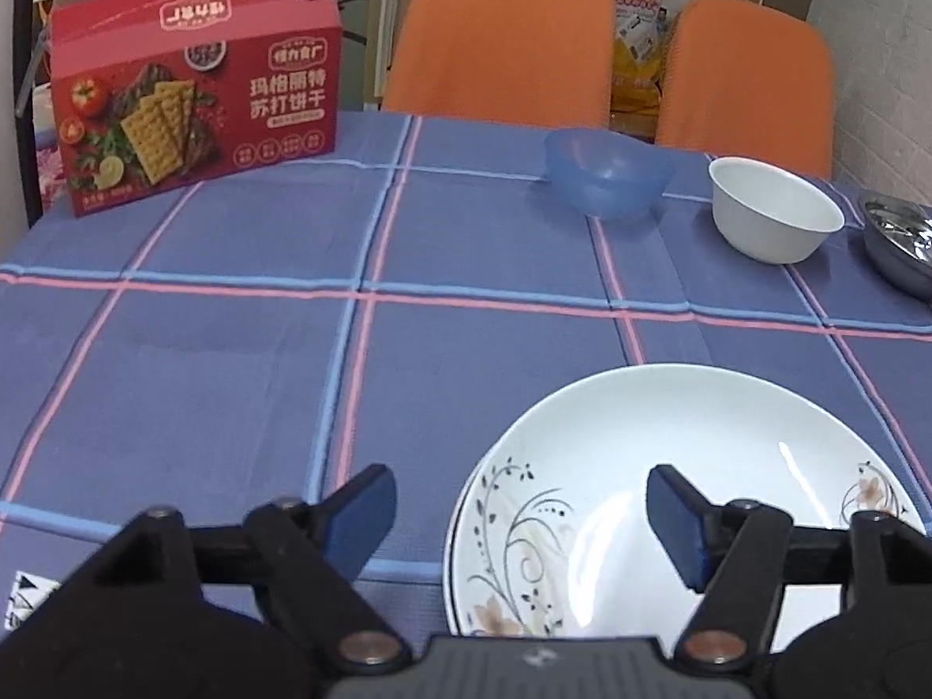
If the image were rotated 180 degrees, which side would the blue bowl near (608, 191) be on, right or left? left
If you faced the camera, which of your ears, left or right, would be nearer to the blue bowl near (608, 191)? left
